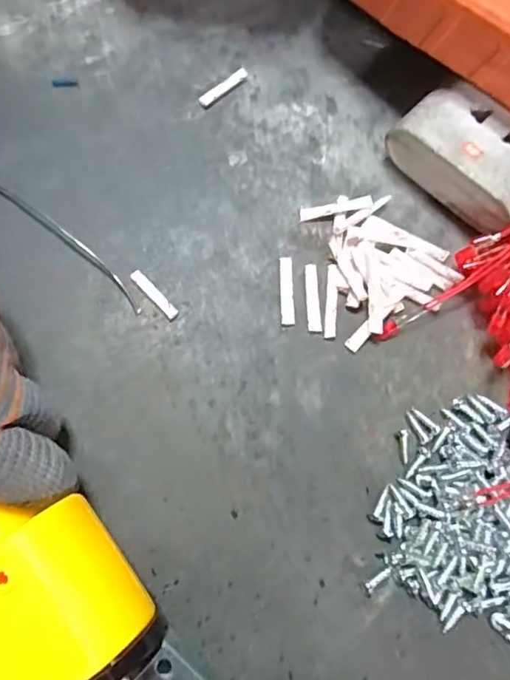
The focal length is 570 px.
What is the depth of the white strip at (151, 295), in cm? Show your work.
Endpoints: (132, 272), (175, 318)
Physical size ≈ 2.7 cm
Size in the image = √((175 - 132)² + (318 - 272)²) = 63 px
Depth = focal length × physical size / size in the image = 570 × 2.7 / 63 = 24.4 cm
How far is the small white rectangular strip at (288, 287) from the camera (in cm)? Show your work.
Endpoints: (285, 256), (288, 325)
Physical size ≈ 2.9 cm
Size in the image = √((288 - 285)² + (325 - 256)²) = 69 px
Depth = focal length × physical size / size in the image = 570 × 2.9 / 69 = 24.0 cm
